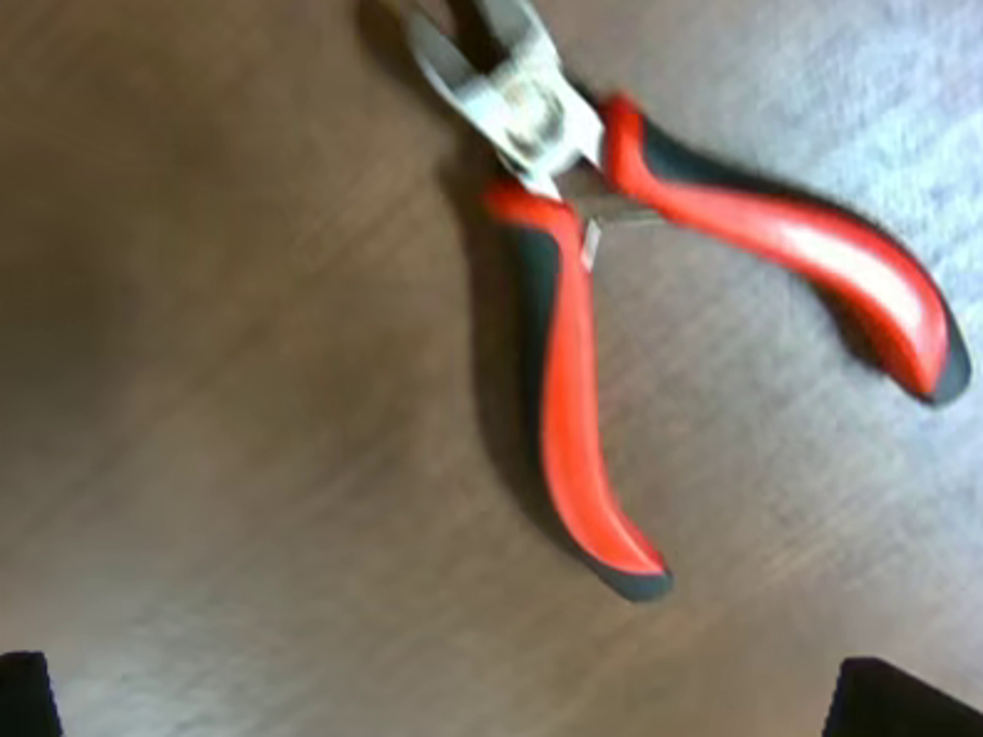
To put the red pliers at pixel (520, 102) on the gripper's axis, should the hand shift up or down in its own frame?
up

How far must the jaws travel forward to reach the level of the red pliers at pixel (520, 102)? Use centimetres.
4.3

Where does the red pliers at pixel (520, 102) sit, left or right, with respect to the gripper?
right

